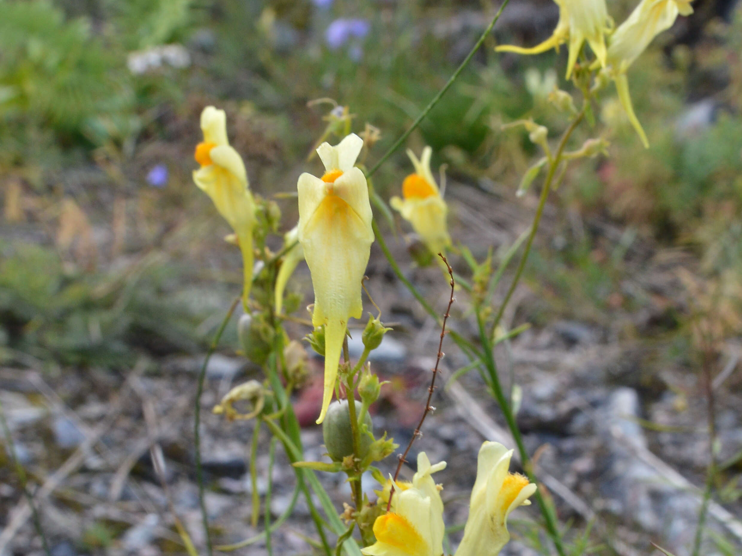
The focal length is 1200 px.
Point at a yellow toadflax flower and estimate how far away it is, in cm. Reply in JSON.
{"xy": [335, 246], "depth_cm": 13.6}
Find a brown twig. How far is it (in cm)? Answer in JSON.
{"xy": [433, 374], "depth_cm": 14.5}
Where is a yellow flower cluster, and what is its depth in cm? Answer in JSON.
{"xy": [424, 547], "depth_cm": 13.7}
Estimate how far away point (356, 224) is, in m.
0.136
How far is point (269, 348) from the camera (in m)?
0.170
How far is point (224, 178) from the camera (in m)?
0.168
